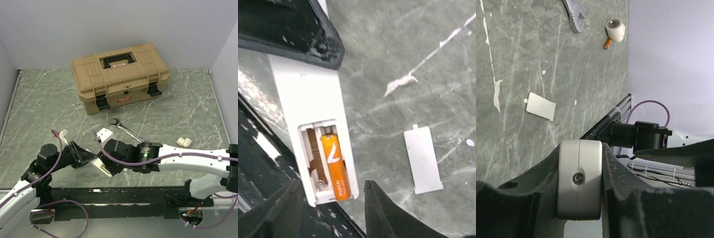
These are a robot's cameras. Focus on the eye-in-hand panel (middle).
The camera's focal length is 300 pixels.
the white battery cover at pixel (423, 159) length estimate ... 6.5 centimetres
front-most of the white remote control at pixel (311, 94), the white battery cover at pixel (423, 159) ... the white remote control
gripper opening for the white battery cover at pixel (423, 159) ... 2.4 centimetres
